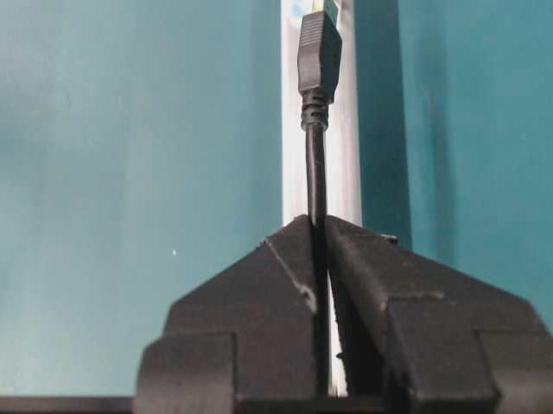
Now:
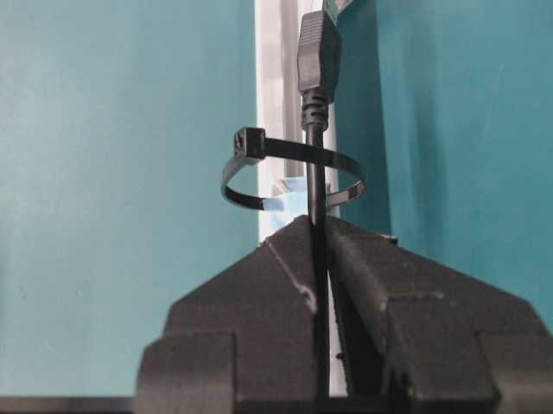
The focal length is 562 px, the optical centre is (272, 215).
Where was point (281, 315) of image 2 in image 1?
on the gripper
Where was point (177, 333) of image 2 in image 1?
on the gripper
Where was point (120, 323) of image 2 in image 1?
[156, 125]
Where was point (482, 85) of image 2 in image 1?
out of view
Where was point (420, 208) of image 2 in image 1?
[426, 25]
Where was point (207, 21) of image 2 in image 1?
out of view
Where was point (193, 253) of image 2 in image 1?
[222, 66]
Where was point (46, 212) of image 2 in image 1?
[90, 34]
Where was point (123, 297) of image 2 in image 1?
[159, 104]
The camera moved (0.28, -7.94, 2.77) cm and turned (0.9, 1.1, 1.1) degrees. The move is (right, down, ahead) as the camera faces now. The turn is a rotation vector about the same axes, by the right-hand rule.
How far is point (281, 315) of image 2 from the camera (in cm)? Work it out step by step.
In image 1: it moves with the camera, so can't triangulate
Depth by eye ≈ 7.8 cm
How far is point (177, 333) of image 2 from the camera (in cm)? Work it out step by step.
In image 1: it moves with the camera, so can't triangulate
Depth by eye ≈ 7.5 cm
